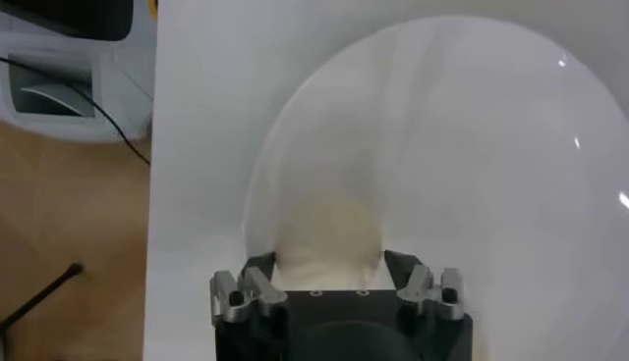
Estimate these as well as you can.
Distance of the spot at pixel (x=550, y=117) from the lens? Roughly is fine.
250mm
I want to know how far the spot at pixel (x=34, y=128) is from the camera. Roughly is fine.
756mm
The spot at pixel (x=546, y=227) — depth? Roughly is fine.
263mm
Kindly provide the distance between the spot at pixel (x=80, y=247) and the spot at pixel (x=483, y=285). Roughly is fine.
1107mm
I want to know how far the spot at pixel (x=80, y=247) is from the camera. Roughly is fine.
965mm
